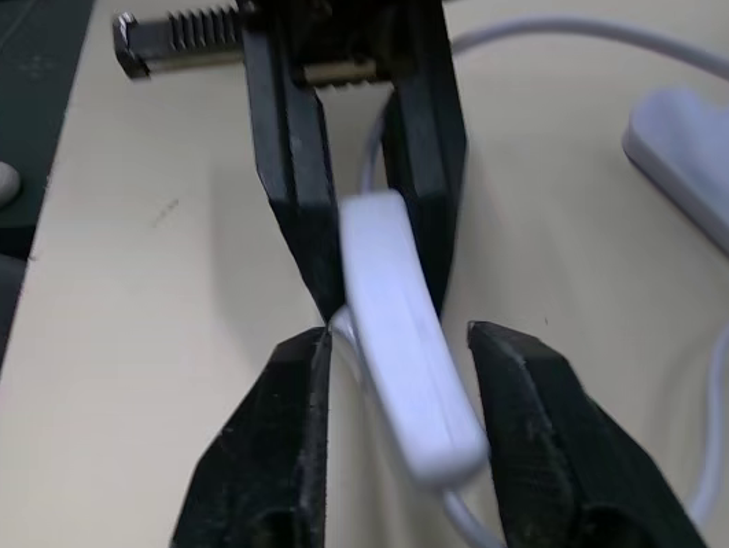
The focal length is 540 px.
> Pick the nearer of the point at (x=438, y=246) and the point at (x=179, y=269).
point at (x=438, y=246)
> Camera-to-point at (x=250, y=313) range? Measure in mm. Digits only.
176
> From the camera's viewpoint, is the point at (x=236, y=30) closer in than the point at (x=567, y=250)? True or false?
True.
> What distance is the point at (x=508, y=284) from the camera at? Measure in mm. Digits only.
188
